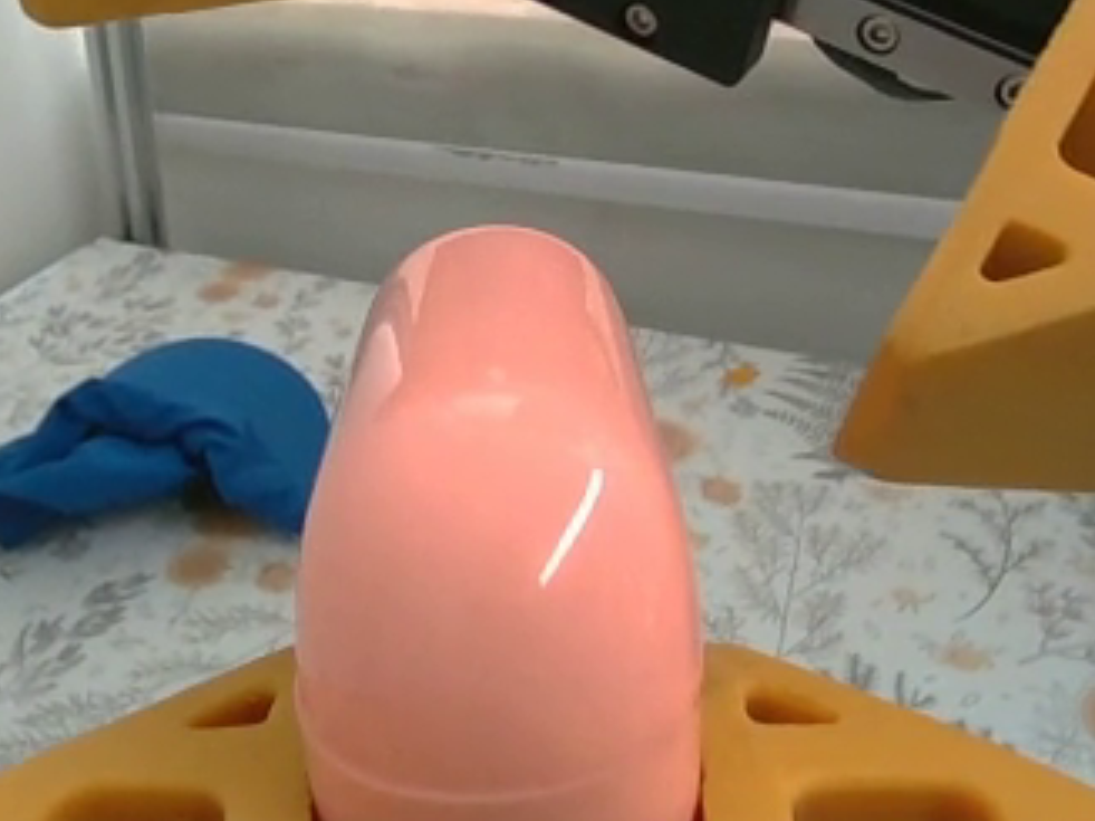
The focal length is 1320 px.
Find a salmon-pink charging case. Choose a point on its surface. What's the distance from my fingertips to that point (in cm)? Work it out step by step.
Where the fingertips would meet: at (518, 720), depth ~ 9.3 cm
Salmon-pink charging case: at (493, 578), depth ~ 6.1 cm
Ahead = object depth - fingertip depth = 6.1 - 9.3 = -3.2 cm
Right of the fingertips ~ -0.2 cm
Down from the fingertips ~ -1.9 cm
Straight-line distance = sqrt(ahead**2 + right**2 + down**2) = sqrt((-3.2)**2 + (-0.2)**2 + (-1.9)**2) = 3.7 cm
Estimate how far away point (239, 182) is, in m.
1.030
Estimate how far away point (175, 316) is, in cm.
84.4
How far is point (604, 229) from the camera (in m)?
0.935
